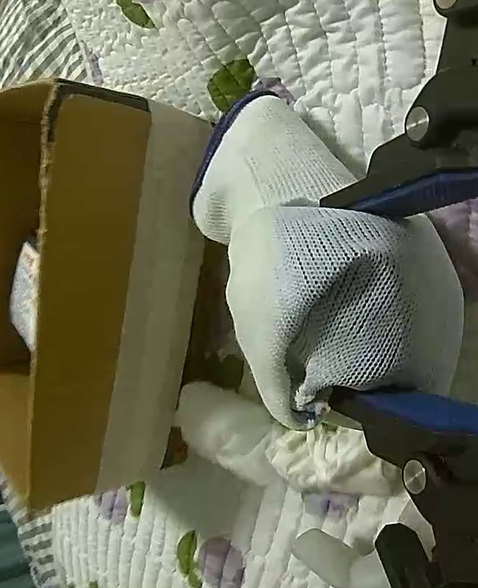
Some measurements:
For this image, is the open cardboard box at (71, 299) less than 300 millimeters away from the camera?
yes
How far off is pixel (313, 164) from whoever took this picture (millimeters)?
137 millimeters
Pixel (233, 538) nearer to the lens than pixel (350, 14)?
no
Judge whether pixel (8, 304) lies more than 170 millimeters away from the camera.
yes
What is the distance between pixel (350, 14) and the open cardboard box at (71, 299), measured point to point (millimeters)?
159 millimeters
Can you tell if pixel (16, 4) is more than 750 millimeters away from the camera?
no
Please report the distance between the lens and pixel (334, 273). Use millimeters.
98 millimeters
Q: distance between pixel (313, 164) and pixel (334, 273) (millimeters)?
53 millimeters
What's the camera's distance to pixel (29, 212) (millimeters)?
327 millimeters
